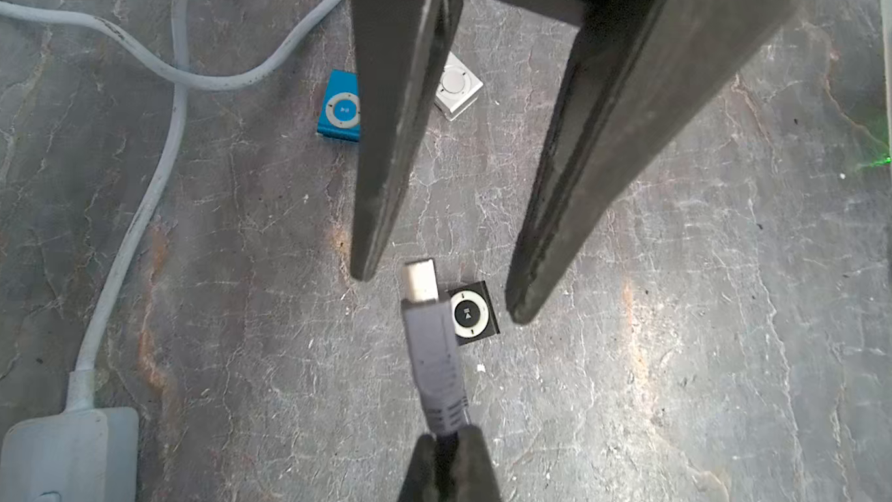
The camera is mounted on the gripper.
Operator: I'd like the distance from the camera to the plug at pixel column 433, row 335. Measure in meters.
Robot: 0.090m
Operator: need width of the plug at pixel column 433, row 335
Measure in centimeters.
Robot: 1.0cm
